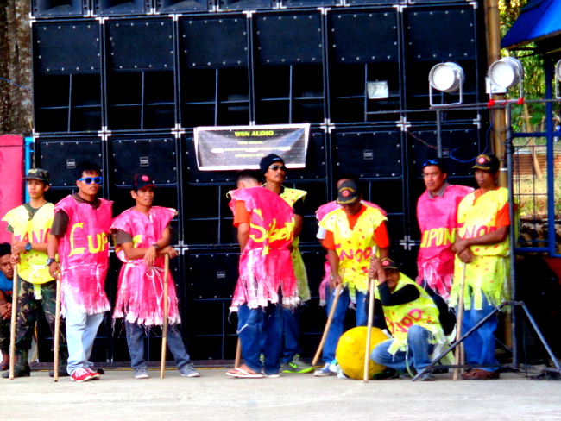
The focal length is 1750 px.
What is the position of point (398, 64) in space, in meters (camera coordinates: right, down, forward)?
(1.17, -1.46, 17.41)

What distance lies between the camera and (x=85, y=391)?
46.4 ft

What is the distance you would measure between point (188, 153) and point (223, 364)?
2153 millimetres

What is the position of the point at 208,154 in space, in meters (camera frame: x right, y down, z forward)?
(-0.72, -0.56, 17.59)

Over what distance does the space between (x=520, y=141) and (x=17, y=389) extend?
11.1 metres

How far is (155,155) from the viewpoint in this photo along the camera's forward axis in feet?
57.9

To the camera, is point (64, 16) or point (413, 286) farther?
point (64, 16)

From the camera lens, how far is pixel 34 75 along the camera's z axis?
1778cm

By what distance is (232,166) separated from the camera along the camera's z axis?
1755cm

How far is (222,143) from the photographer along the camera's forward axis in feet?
57.5

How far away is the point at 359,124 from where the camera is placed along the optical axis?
17.3 meters

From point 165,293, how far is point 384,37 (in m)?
3.66

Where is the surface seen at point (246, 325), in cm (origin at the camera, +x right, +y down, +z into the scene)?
(-29, 100, 1513)

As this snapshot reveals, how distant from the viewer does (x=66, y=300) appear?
15.5m

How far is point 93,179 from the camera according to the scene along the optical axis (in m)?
15.7

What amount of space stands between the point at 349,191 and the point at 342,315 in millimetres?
1272

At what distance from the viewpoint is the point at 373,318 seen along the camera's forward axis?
50.7 feet

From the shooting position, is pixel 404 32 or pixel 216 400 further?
pixel 404 32

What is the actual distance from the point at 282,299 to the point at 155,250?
1241 millimetres

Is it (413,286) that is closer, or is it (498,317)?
(413,286)

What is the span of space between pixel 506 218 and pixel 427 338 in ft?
4.05
